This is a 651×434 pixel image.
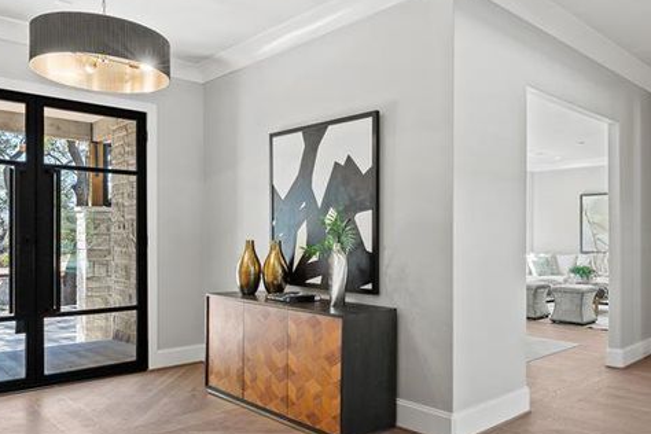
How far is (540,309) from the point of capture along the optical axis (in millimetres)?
8132

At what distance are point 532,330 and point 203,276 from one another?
4.20 meters

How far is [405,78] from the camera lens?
3593 mm

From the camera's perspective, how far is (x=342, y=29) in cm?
407

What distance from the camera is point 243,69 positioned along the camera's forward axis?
517cm

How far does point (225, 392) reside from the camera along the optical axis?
13.9 feet

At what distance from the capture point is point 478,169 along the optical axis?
11.4 feet

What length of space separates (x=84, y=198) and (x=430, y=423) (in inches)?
135

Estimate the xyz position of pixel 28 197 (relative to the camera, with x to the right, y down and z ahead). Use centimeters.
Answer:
(-230, -15, 474)

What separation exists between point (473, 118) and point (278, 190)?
1.78m

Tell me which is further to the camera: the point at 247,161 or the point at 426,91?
the point at 247,161

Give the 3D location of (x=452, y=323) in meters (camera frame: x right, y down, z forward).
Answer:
(0.75, 0.62, 3.25)

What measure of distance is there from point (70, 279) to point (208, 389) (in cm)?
151

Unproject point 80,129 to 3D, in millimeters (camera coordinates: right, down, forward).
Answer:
(-2037, -726, 5084)

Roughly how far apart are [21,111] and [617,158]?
508 cm

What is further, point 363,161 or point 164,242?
point 164,242

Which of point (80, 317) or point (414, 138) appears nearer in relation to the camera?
point (414, 138)

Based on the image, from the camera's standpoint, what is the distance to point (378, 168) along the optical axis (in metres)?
3.73

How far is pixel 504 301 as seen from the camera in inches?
144

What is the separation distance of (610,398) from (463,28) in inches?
112

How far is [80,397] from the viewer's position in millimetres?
4412
